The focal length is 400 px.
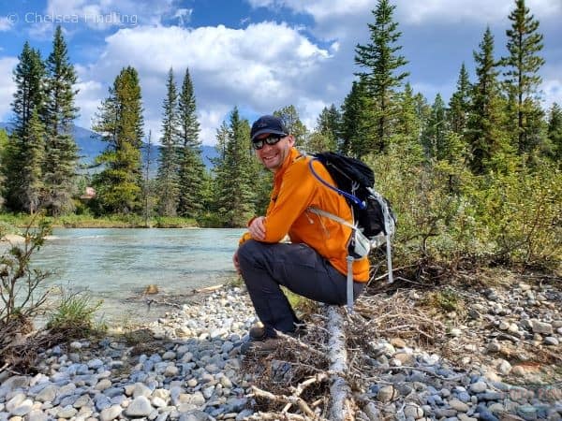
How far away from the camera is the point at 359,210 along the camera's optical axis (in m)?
2.71

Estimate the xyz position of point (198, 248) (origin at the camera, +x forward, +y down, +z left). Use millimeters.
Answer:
(16781, 1602, 3502)

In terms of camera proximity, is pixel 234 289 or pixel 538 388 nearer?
pixel 538 388

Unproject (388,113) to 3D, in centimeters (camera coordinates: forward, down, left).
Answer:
(2878, -702, -777)

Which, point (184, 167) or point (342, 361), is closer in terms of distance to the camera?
point (342, 361)

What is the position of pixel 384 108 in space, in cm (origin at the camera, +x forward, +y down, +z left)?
(2905, -750, -757)

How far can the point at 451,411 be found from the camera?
225 centimetres

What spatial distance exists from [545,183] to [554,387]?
12.1 ft

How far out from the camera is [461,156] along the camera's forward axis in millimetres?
6230

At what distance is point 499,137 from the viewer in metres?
28.6

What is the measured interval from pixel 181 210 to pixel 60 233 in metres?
20.3

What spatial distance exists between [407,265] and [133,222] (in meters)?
35.9

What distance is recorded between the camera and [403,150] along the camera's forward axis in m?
7.79

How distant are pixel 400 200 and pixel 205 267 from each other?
6627 mm

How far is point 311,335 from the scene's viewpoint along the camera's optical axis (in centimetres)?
282

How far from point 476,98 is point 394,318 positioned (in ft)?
101

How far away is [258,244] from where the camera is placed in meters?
2.80

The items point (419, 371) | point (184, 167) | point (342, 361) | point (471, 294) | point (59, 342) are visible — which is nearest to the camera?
point (342, 361)

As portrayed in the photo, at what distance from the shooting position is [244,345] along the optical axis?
3.19m

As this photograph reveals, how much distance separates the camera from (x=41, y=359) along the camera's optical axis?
10.8ft

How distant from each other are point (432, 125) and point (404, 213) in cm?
5552

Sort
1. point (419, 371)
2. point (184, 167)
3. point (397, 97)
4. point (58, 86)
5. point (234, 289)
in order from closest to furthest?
point (419, 371) < point (234, 289) < point (397, 97) < point (58, 86) < point (184, 167)

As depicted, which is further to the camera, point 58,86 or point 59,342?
point 58,86
